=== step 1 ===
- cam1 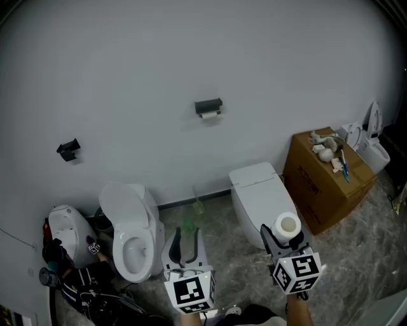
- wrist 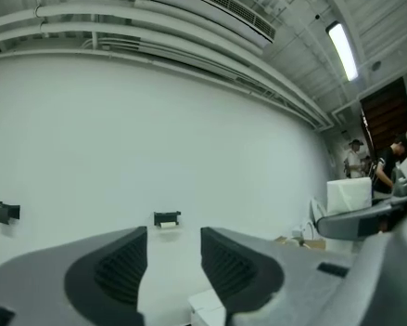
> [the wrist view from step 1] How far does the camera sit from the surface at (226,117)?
Around 147.7cm.
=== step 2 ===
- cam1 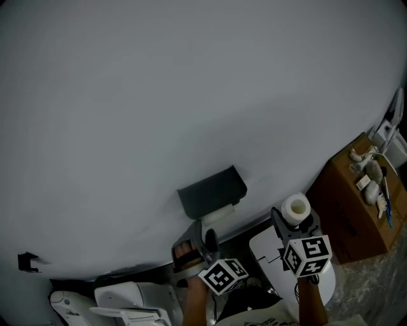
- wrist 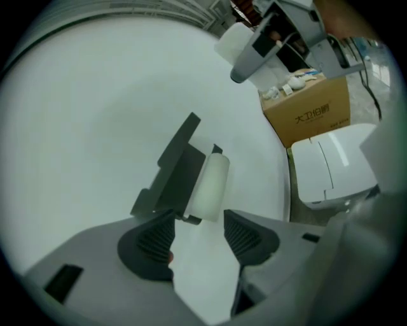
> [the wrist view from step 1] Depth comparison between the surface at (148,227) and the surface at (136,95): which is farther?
The surface at (136,95) is the farther one.
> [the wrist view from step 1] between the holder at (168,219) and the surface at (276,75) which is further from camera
I think the surface at (276,75).
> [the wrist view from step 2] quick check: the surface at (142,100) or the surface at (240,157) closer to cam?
Should be the surface at (142,100).
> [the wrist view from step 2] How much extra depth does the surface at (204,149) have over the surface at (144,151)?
8.2cm behind.
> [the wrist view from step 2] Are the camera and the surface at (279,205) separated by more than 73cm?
no
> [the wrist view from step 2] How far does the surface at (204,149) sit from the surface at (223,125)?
Estimated: 13.8cm.
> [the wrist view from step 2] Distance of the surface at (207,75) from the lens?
Around 36.9cm.
